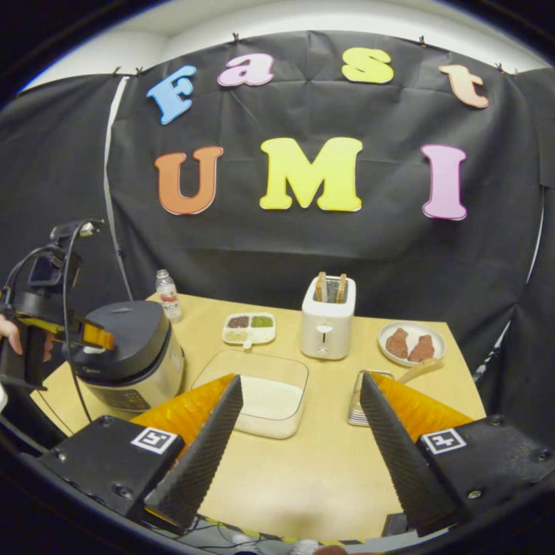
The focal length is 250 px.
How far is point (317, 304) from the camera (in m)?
0.616
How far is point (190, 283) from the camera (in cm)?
101.2
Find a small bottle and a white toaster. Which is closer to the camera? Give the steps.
Small bottle: pixel (163, 282), depth ≈ 70.6 cm
White toaster: pixel (324, 344), depth ≈ 61.5 cm
Comparison: 61.5 < 70.6
Answer: white toaster
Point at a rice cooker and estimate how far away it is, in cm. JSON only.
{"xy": [129, 375], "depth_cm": 32.4}
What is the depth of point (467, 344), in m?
0.923
